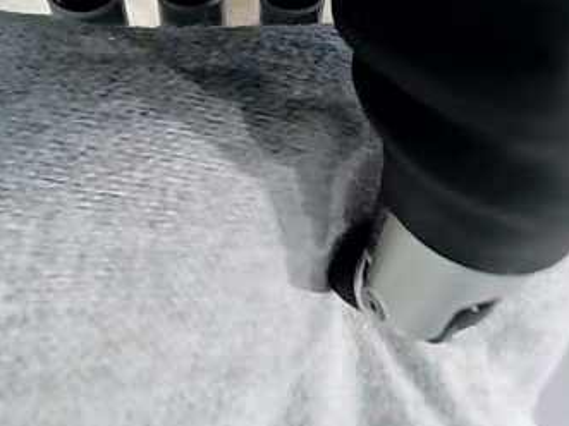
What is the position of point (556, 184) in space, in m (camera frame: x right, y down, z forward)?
(0.031, -0.003, 0.063)

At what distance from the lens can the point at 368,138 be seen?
87 millimetres

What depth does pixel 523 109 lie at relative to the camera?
5.4 cm

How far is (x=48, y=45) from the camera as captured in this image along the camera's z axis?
0.081m

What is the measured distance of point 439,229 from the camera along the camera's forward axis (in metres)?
0.078

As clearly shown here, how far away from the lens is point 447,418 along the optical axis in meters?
0.115

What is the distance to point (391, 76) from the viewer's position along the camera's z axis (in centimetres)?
6.7

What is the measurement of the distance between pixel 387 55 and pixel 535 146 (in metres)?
0.020

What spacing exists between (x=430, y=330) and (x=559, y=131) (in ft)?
0.167

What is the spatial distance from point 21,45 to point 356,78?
0.167 feet

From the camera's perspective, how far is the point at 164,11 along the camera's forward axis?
0.470 feet

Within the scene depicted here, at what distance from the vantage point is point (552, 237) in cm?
7.2

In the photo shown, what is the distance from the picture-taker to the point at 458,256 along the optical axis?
0.081 m

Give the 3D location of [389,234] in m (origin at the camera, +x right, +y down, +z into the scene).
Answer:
(0.016, 0.003, 0.084)

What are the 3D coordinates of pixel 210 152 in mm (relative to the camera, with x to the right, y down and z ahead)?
(-11, -9, 82)
